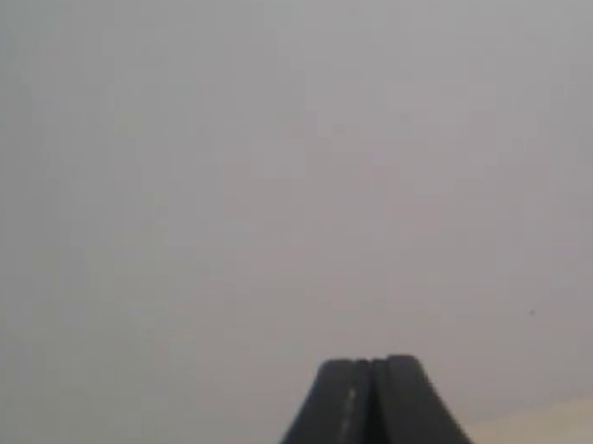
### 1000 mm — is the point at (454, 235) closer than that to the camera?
Yep

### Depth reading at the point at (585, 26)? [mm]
616

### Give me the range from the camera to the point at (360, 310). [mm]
687

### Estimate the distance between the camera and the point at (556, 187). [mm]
649

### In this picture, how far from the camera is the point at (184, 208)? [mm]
676

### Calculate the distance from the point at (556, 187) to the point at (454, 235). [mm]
89

